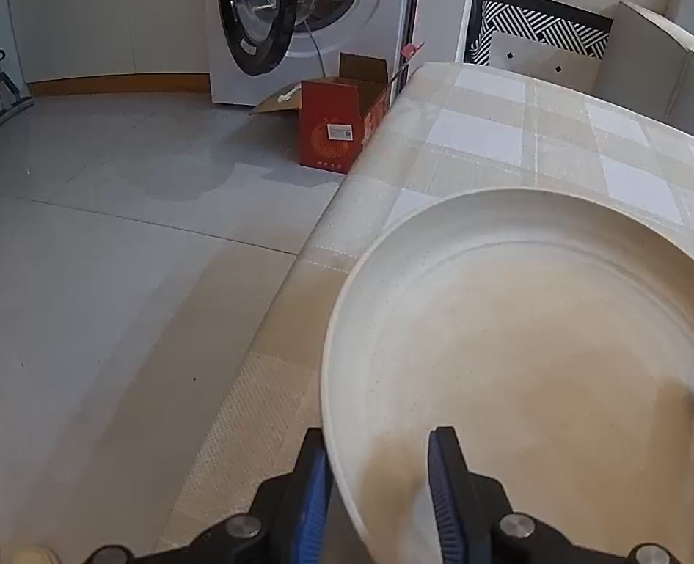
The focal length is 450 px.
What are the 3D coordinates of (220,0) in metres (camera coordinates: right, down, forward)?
(-0.379, -0.823, 1.087)

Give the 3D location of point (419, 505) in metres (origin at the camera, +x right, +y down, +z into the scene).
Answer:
(0.021, 0.066, 0.119)

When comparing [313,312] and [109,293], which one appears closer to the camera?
[313,312]

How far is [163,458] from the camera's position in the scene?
60.9 cm

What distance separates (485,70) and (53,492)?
2.839 feet

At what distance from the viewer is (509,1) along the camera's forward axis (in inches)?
52.55

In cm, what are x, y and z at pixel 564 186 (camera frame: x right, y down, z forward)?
(16.3, -7.6, 30.8)

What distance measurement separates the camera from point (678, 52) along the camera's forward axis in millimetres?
723

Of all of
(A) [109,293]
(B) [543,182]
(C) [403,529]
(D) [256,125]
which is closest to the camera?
(C) [403,529]

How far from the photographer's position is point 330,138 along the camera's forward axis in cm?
104.7

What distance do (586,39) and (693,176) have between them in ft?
4.460

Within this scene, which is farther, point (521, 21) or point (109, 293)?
point (521, 21)

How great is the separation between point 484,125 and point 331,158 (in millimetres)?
749

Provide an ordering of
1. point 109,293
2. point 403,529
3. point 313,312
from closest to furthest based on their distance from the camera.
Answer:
point 403,529
point 313,312
point 109,293

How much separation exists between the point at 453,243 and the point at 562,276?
53mm

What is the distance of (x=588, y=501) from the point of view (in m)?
0.121

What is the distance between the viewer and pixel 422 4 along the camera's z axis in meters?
1.036

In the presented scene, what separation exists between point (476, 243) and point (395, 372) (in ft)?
0.234

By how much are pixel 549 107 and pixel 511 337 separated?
14.52 inches

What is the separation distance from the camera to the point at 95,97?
1565mm

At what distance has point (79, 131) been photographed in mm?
1352

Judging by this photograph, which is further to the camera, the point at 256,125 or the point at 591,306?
the point at 256,125

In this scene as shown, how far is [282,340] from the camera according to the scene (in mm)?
201
